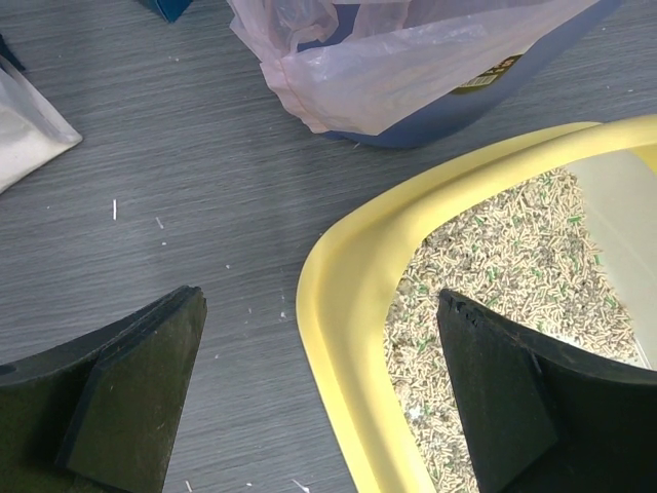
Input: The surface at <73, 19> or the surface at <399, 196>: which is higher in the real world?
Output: the surface at <399, 196>
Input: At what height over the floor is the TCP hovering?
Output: 18.5 cm
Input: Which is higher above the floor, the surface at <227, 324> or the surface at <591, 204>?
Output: the surface at <591, 204>
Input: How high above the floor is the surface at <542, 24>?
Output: 23.2 cm
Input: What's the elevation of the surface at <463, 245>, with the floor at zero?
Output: 4.3 cm
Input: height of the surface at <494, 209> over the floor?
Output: 4.3 cm
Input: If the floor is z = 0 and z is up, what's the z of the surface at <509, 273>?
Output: 1.8 cm
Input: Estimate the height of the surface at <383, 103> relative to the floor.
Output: 19.7 cm
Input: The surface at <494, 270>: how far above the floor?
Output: 2.2 cm
